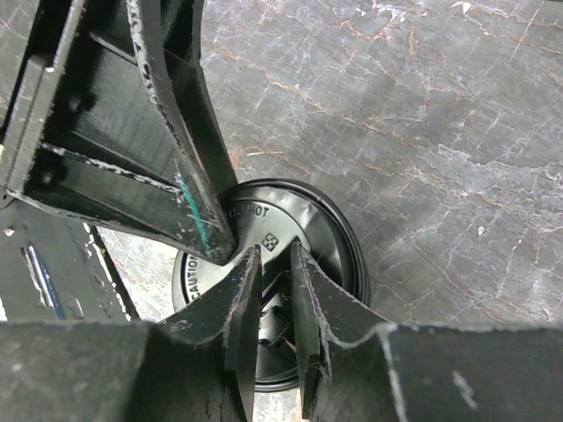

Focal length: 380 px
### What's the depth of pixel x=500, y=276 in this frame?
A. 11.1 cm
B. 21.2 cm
B. 21.2 cm

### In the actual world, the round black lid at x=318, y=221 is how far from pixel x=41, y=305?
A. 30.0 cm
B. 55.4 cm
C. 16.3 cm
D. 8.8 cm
A. 30.0 cm

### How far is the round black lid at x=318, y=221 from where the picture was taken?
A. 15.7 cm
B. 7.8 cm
A. 15.7 cm

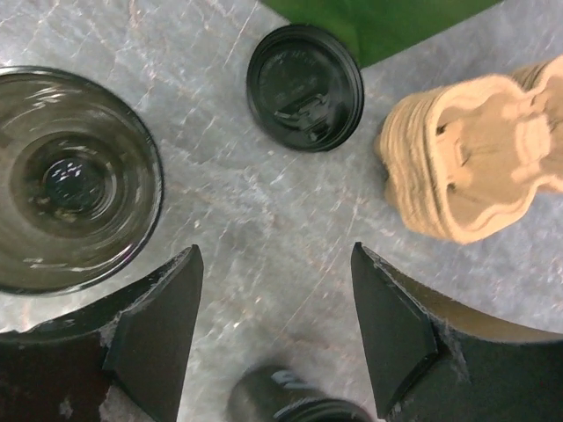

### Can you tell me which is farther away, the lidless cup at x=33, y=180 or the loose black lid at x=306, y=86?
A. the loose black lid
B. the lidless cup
A. the loose black lid

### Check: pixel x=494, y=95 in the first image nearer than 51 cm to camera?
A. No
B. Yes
B. Yes

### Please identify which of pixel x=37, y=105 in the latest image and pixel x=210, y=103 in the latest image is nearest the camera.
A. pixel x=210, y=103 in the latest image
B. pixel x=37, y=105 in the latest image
B. pixel x=37, y=105 in the latest image

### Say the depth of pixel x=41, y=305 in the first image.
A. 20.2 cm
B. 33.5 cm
B. 33.5 cm

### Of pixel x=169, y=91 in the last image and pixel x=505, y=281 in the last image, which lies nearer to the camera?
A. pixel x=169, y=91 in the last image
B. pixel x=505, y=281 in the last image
A. pixel x=169, y=91 in the last image

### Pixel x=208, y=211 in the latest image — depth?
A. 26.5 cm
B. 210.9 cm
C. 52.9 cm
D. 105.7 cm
A. 26.5 cm

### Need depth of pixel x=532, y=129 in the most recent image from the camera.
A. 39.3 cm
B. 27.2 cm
B. 27.2 cm

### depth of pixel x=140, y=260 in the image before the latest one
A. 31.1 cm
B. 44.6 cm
A. 31.1 cm

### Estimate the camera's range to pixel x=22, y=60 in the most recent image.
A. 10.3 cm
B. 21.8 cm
B. 21.8 cm

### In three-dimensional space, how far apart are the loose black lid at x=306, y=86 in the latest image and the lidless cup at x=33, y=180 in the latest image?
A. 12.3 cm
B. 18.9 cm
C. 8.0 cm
B. 18.9 cm

